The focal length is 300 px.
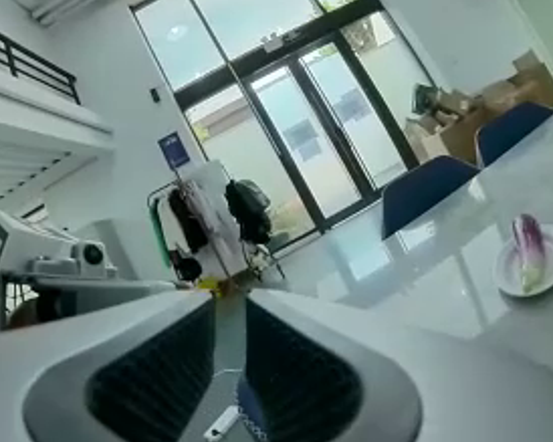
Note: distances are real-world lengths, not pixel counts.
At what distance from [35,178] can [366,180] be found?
15.987 ft

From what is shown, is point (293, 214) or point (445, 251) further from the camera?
point (293, 214)

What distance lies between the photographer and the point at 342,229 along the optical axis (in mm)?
4249

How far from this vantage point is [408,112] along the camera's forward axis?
426.9cm

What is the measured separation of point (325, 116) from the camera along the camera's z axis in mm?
4208

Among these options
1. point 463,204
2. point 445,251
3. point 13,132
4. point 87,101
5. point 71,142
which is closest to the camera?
point 445,251

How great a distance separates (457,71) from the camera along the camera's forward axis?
397.7 cm

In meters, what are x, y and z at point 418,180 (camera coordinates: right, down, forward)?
(0.495, -0.124, 1.027)

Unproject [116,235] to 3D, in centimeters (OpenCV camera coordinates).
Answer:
(-219.0, 26.7, 391.5)

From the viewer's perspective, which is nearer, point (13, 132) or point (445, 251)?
point (445, 251)

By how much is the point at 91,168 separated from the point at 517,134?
14.878 feet

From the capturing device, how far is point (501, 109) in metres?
3.28

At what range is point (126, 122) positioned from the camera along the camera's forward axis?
379.1cm

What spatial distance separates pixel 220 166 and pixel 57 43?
3.43m

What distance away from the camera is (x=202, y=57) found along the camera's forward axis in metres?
3.96

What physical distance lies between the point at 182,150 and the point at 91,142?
117.7 cm

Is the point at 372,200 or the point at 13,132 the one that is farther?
the point at 372,200

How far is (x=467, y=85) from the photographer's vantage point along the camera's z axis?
4.01 meters

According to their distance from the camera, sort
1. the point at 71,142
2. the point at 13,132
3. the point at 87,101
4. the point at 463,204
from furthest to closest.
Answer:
the point at 87,101 > the point at 71,142 > the point at 13,132 > the point at 463,204

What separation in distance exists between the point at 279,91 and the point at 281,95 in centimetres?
6.8

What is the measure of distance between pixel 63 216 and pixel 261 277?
9.760 ft

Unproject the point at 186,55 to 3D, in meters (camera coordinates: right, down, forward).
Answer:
(-1.317, -2.436, 3.938)

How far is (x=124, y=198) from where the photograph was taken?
3.90m
